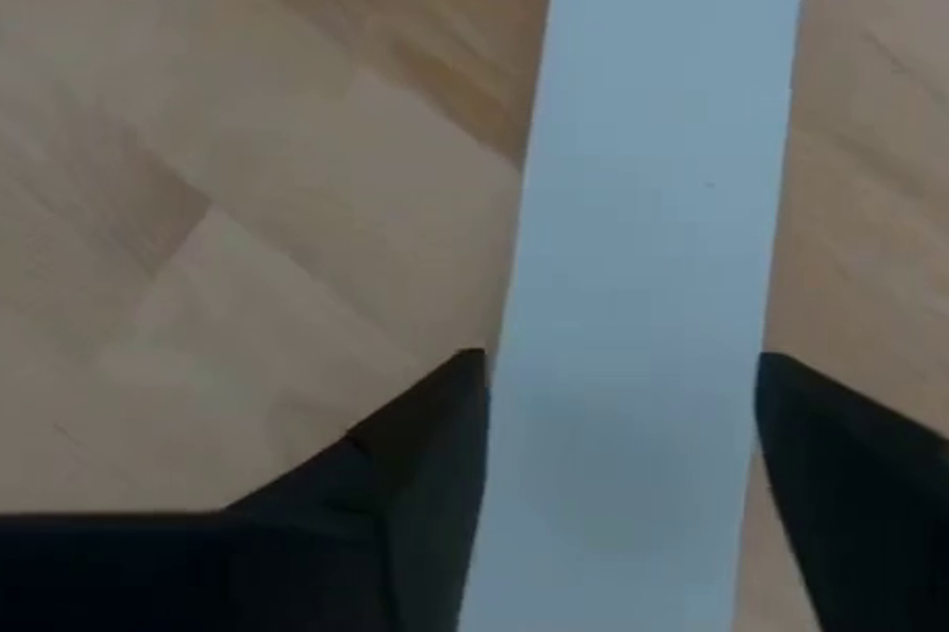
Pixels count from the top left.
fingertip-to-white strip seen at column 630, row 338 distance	2.7cm
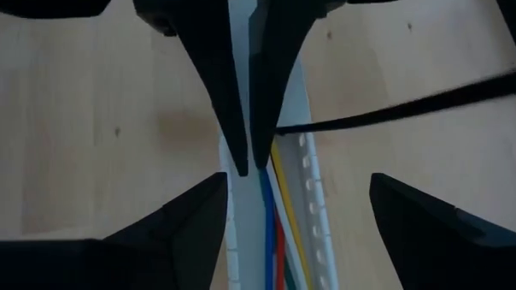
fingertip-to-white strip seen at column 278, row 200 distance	7.8cm
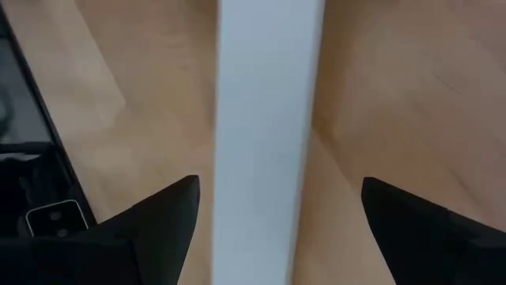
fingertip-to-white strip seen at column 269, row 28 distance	7.5cm
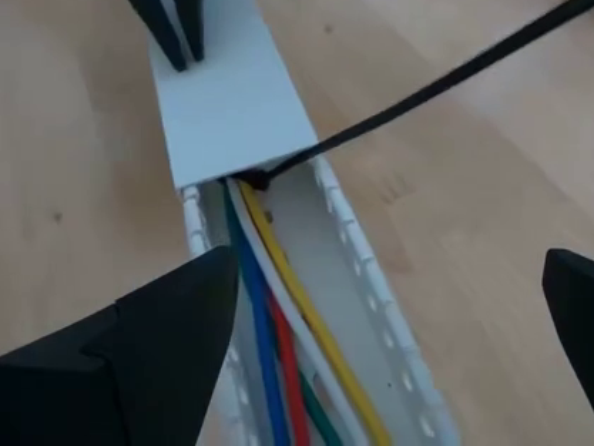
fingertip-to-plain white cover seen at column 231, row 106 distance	10.9cm
